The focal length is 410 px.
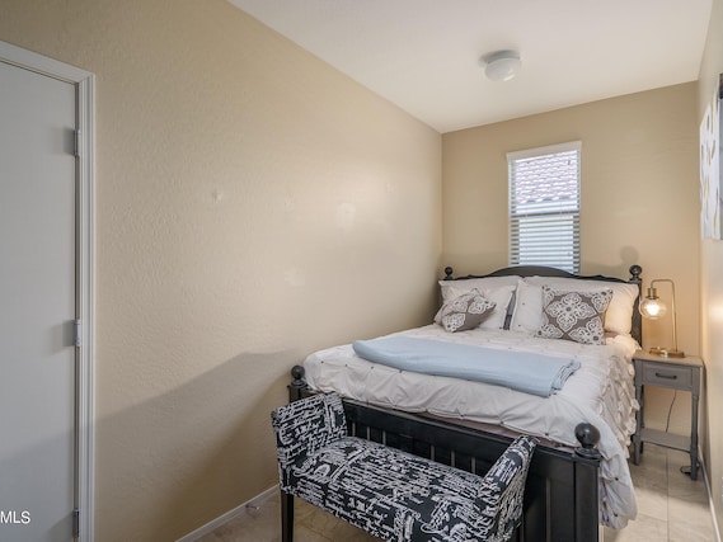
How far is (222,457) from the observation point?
2.14 meters

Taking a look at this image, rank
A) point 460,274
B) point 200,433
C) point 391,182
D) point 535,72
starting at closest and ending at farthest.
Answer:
1. point 200,433
2. point 535,72
3. point 391,182
4. point 460,274

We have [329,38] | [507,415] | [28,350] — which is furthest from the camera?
[329,38]

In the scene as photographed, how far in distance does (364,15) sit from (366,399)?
209 cm

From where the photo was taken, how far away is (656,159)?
10.9 ft

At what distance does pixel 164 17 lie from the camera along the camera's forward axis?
6.21 ft

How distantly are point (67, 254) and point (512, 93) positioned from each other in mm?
3256

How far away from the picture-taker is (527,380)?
1747 millimetres

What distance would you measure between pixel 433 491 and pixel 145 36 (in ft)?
7.44

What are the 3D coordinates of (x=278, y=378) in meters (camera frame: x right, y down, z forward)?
(-0.50, 0.65, 2.47)

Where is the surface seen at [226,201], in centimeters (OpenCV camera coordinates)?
(-72, -37, 217)

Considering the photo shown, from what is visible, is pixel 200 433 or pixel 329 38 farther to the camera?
pixel 329 38

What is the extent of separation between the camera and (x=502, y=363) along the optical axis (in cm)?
202

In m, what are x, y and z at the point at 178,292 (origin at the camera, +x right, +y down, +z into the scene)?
(-0.88, 0.10, 1.94)

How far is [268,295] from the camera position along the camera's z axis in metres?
2.40

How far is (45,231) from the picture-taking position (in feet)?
4.87

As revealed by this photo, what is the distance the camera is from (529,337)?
3074 mm

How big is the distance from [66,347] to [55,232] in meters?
0.44

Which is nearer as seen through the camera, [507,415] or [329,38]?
[507,415]

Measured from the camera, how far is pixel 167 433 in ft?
6.22

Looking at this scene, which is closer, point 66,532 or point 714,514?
point 66,532

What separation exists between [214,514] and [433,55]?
119 inches

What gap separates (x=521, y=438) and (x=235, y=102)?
2118mm
